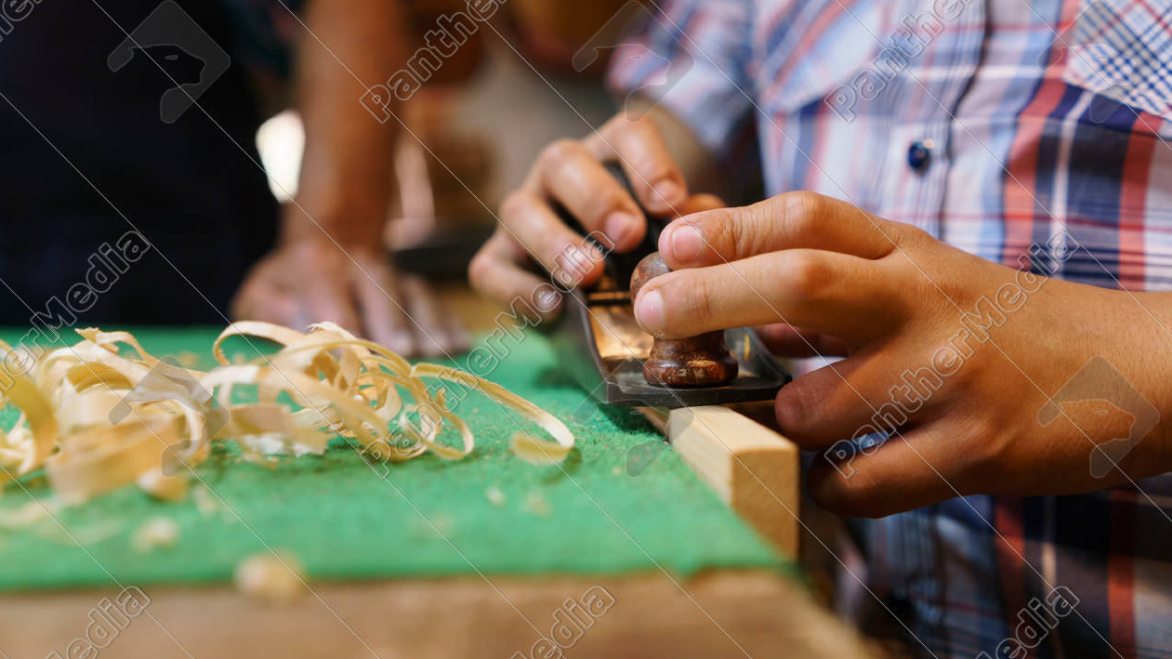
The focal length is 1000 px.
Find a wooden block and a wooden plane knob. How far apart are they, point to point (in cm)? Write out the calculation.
Wooden block: pixel (740, 466), depth ≈ 31.1 cm
Wooden plane knob: pixel (686, 351), depth ≈ 38.8 cm
Offset across the image ≈ 3.2 cm
Depth offset = 38.8 - 31.1 = 7.7 cm
Total distance = √(offset across the image² + depth offset²) = √(3.2² + 7.7²) = 8.3 cm
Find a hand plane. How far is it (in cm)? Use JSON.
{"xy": [636, 348], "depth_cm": 44.1}
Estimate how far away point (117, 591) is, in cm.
26.2
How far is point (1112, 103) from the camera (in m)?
0.47
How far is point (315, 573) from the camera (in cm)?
26.8
